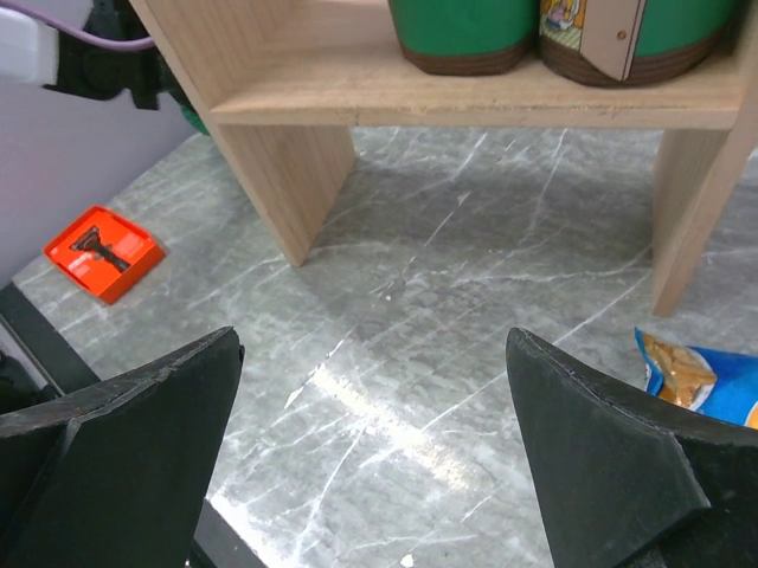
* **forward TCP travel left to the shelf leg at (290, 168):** 33.6 centimetres
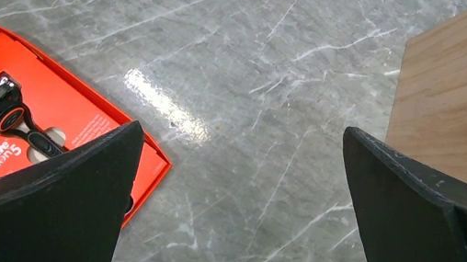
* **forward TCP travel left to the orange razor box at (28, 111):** 7.6 centimetres
